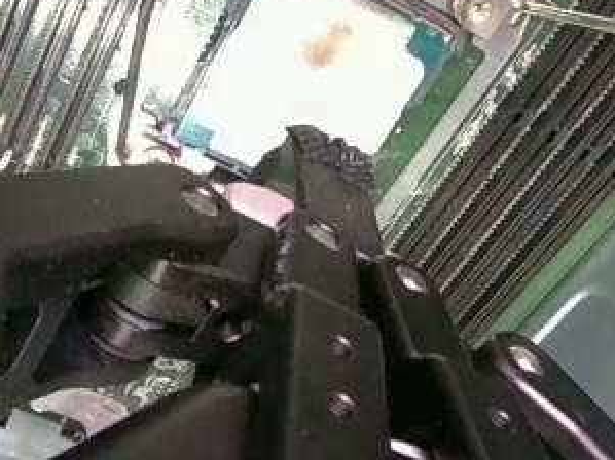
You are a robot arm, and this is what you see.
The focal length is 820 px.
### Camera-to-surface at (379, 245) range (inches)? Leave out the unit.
5.5

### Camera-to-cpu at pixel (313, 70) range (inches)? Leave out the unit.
7.3

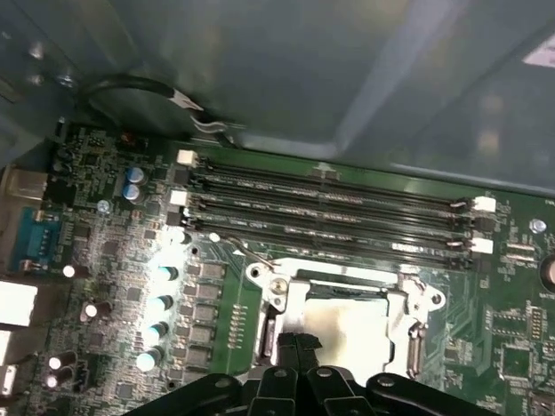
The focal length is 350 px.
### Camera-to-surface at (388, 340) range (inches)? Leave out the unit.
6.7

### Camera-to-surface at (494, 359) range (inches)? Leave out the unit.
7.0

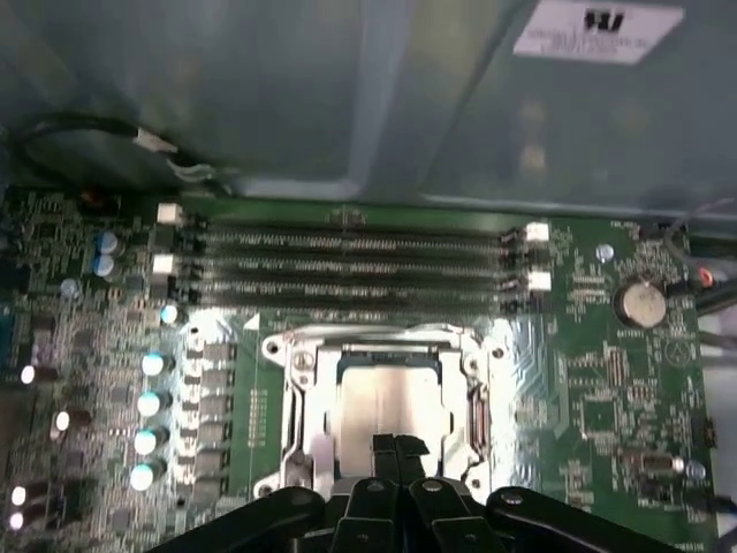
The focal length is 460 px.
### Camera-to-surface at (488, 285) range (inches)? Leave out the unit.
7.8

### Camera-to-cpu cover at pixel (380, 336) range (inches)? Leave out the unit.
7.4

